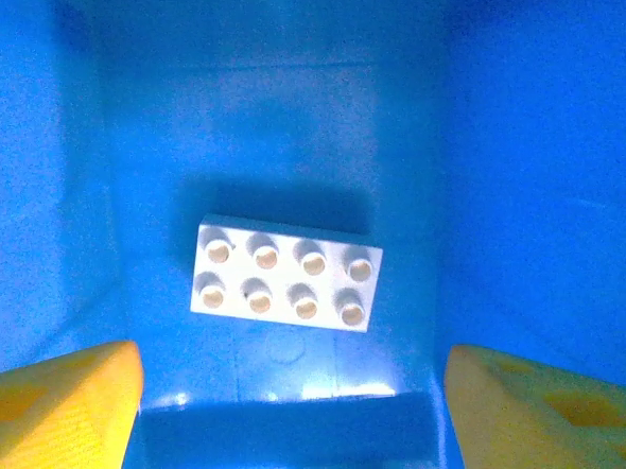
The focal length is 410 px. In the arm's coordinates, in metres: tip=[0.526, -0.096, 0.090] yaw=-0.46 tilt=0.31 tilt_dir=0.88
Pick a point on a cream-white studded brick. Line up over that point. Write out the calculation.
Cream-white studded brick: at (287, 287)
Going straight down, the gripper lands at: (282, 287)
Offset right in the picture: about 0.001 m
Offset up in the picture: about 0.000 m
Picture right, in the arm's axes = (cos(yaw), sin(yaw)) = (cos(-0.46), sin(-0.46)) = (0.896, -0.444)
Picture up, in the arm's axes = (-sin(yaw), cos(yaw)) = (0.444, 0.896)
Move = offset right * picture right + offset up * picture up = 0.001 * (0.896, -0.444) + 0.000 * (0.444, 0.896) = (0.001, 0.000) m
Target = tip + move = (0.526, -0.096) + (0.001, 0.000) = (0.527, -0.096) m
Distance to move = sqrt(0.001^2 + 0.000^2) = 0.001 m
Already lined up (within 0.02 m)? 0.001 < 0.02, so yes
